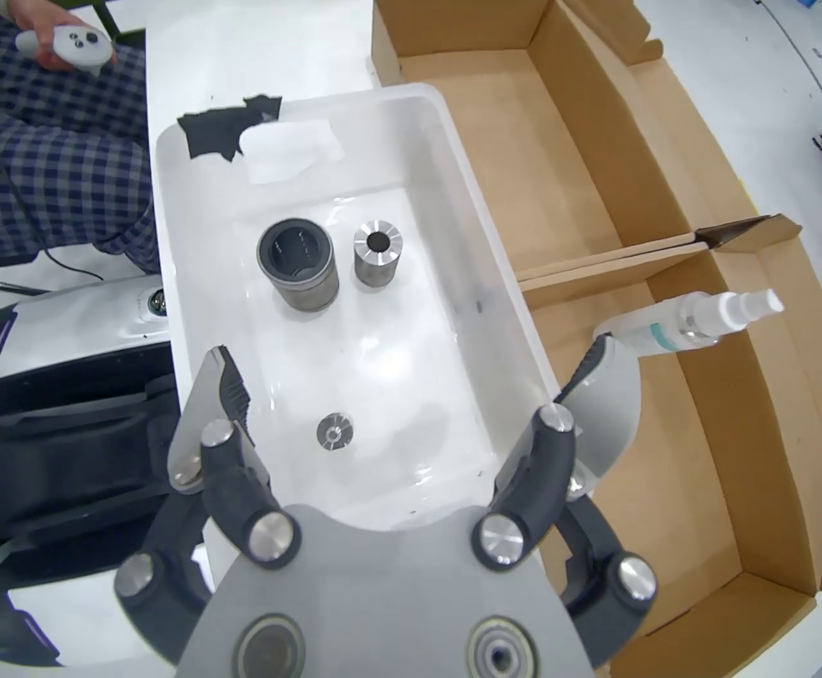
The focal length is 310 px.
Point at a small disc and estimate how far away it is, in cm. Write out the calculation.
Pixel: (335, 433)
Edge pixels: (317, 440), (351, 423)
Apparent size = √((351 - 317)² + (440 - 423)²) = 38 px
True size ≈ 2.4 cm
Depth = focal length · true size / apparent size = 310 · 2.4 / 38 = 19.6 cm
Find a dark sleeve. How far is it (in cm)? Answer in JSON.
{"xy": [297, 262], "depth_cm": 24.6}
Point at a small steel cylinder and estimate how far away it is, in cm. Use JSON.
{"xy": [377, 252], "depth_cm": 25.2}
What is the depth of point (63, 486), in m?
0.444
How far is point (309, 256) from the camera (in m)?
0.240
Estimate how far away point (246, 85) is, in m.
0.320
